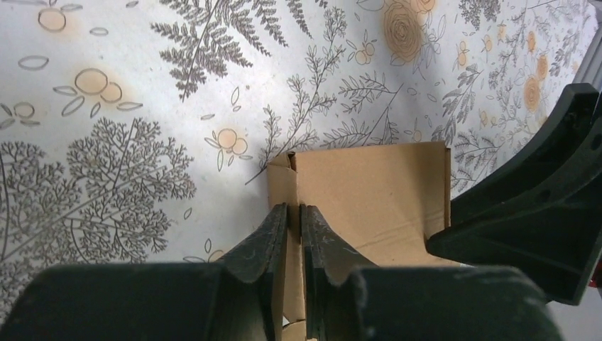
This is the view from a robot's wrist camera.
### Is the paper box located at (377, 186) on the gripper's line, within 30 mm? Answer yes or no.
no

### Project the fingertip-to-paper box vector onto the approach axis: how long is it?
around 31 mm

